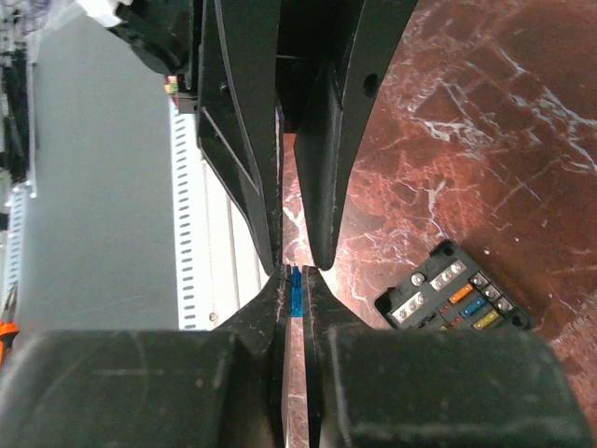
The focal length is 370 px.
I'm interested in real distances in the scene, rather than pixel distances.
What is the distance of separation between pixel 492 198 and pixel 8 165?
2.512ft

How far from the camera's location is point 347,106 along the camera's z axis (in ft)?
0.437

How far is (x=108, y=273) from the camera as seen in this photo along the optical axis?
49.7 centimetres

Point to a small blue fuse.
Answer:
(296, 290)

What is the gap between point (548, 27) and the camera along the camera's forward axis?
12.32 inches

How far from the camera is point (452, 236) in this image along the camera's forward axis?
31.7cm

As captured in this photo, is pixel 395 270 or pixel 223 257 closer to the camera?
pixel 395 270

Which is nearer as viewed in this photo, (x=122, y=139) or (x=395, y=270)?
(x=395, y=270)

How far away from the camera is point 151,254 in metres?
0.468

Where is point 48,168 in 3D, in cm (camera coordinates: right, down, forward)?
(-42.6, -9.9, 61.1)

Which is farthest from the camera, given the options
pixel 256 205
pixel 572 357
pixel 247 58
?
pixel 572 357

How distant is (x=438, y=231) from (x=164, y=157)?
14.17 inches

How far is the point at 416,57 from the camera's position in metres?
0.361

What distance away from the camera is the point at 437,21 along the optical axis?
35.8cm

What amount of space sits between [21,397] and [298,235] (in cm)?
35.3

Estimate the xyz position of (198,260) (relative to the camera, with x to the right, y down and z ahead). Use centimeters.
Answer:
(-12.2, 4.0, 43.3)

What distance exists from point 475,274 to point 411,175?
109 mm

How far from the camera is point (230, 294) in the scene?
1.330 ft
